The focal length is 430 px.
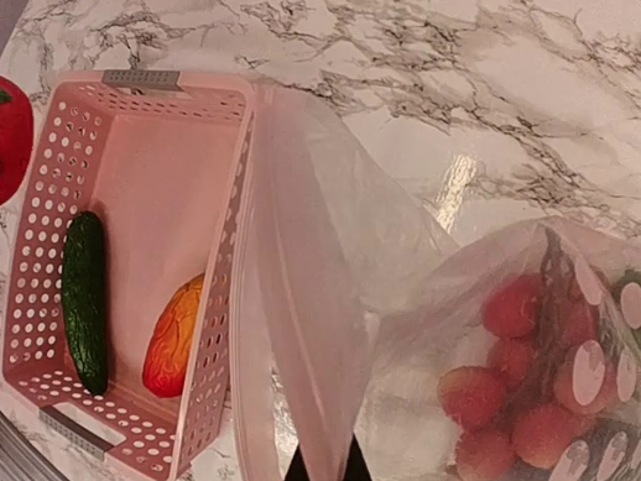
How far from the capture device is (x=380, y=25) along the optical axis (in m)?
0.326

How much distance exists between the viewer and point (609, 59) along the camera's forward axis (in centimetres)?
27.5

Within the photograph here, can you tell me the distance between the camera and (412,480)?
29.6cm

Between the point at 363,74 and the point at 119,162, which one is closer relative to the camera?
the point at 363,74

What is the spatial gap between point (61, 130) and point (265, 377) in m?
0.281

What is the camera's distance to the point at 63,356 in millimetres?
380

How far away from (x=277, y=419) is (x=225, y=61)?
0.315m

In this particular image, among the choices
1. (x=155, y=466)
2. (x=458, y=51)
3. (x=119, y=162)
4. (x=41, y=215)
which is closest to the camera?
(x=155, y=466)

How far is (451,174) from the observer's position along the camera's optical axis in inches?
11.99

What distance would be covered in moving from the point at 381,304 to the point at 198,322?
133mm

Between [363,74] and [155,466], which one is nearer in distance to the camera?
[155,466]

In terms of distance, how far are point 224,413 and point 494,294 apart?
236mm

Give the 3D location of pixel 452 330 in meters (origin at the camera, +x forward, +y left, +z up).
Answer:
(0.298, -0.096, -0.066)

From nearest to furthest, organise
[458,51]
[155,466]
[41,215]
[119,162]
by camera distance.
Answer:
1. [155,466]
2. [458,51]
3. [41,215]
4. [119,162]

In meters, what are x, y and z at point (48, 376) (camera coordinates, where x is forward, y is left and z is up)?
(0.344, 0.263, -0.135)

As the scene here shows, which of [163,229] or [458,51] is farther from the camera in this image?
[163,229]

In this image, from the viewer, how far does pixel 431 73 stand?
313 millimetres

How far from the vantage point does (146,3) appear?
15.51 inches

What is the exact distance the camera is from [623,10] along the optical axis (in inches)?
10.71

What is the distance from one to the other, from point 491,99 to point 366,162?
0.364ft

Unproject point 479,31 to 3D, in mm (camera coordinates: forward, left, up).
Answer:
(305, -131, 170)

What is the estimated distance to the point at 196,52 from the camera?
36.9 cm

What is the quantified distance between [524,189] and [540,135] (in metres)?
0.045
